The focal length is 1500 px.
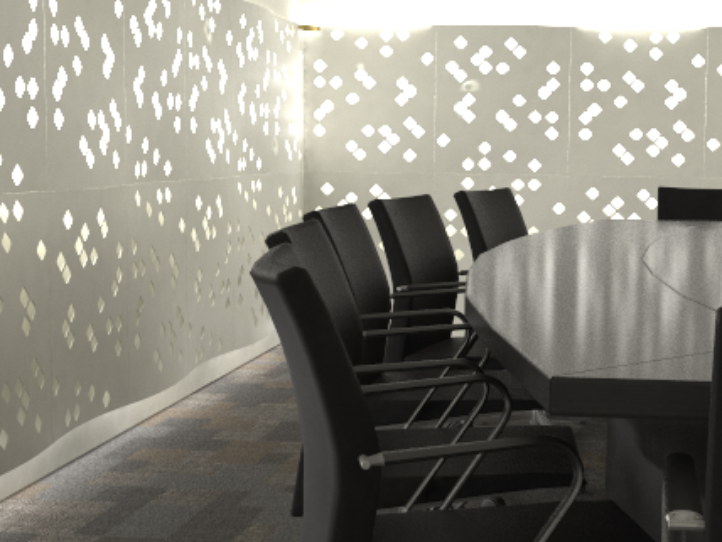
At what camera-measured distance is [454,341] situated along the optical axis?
3890 millimetres

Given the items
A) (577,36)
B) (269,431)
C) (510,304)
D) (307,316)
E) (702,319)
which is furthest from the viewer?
(577,36)

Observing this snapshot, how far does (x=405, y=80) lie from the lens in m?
6.83

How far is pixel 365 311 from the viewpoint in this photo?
10.6 ft

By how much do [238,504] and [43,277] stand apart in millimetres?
761

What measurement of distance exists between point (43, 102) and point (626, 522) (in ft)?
7.58

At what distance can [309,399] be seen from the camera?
5.76ft

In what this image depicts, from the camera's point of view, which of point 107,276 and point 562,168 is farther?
point 562,168

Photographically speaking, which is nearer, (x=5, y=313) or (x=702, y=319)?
(x=702, y=319)

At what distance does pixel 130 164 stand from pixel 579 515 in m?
2.76

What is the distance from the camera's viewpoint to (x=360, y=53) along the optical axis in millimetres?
6724

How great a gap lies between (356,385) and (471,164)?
5188mm

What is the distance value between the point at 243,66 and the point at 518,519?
394cm

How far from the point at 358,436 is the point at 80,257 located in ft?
8.29

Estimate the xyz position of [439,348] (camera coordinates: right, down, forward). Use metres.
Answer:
(0.20, 0.20, 3.76)

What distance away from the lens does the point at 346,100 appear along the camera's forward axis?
6738mm

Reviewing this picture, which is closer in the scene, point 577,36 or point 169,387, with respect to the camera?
point 169,387

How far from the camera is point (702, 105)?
6459 mm

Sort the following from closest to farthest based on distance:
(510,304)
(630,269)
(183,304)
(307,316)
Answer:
(307,316) < (510,304) < (630,269) < (183,304)

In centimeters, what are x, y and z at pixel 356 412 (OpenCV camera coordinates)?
(0, 16, 168)

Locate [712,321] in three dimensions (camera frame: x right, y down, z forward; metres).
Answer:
(0.48, 0.07, 2.02)

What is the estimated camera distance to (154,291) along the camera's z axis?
4734 millimetres

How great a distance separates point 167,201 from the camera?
16.6 ft
